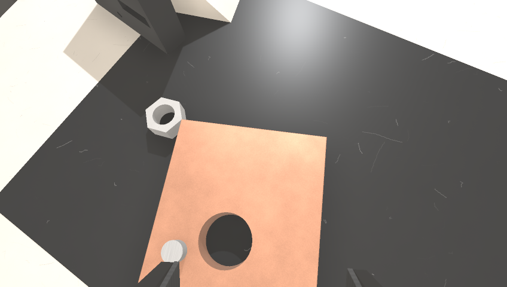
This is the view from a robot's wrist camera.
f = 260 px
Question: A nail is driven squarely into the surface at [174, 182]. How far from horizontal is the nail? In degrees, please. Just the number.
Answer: 90

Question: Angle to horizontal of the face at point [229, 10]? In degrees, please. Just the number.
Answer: 46

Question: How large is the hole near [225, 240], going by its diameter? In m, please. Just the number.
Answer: 0.05

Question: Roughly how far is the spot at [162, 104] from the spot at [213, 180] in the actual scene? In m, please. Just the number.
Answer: 0.11

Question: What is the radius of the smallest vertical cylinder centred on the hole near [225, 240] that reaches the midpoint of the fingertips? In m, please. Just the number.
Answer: 0.04

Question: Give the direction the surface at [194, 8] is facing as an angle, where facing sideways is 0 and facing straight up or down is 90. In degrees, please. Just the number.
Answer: 0

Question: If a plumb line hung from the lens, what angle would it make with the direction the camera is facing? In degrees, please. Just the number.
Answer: 19

